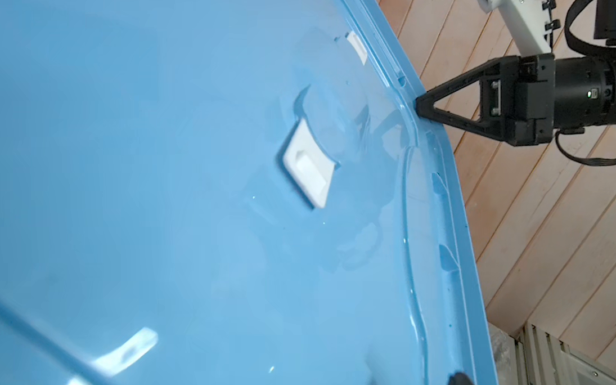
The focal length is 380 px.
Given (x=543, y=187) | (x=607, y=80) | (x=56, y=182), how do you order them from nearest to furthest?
(x=56, y=182)
(x=607, y=80)
(x=543, y=187)

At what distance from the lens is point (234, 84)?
0.351ft

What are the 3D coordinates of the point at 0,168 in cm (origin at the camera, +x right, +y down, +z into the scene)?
(-4.5, -0.4, 6.3)

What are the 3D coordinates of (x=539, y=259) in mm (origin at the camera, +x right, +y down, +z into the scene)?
(452, 124, 685)

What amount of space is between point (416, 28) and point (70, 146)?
693mm

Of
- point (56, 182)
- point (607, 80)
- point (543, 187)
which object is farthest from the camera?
point (543, 187)

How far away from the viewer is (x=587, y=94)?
0.28m

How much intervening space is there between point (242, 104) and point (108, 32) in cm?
3.3

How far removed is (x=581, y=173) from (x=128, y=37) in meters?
0.74

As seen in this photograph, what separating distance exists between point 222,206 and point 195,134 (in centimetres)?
1.7

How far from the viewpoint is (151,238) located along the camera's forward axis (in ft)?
0.24

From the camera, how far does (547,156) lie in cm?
62.6

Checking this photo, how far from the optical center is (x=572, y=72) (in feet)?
0.93

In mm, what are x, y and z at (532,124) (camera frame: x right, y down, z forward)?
(177, -50, 274)

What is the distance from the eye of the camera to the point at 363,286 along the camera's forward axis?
125 mm

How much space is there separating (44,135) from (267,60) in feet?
0.24

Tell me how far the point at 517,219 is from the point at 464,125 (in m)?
0.46

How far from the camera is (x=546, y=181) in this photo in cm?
63.9

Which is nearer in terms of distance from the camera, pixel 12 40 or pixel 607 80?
pixel 12 40

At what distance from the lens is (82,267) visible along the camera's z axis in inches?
2.58

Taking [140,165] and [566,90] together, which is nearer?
[140,165]

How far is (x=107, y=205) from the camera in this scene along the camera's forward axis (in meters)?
0.07

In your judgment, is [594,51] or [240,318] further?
[594,51]
